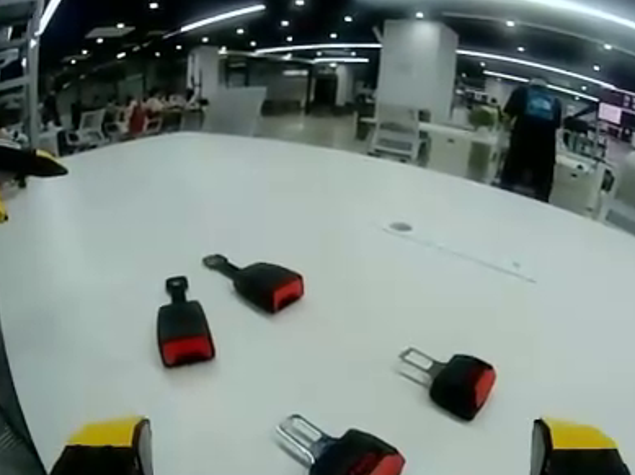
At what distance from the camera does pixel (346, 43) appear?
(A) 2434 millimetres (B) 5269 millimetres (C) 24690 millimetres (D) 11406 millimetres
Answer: B
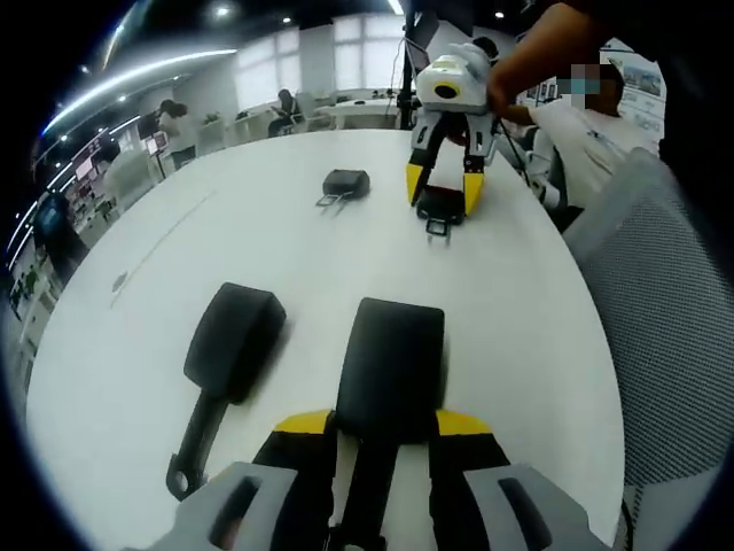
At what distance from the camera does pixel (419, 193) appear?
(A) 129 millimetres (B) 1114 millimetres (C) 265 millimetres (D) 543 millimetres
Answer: C
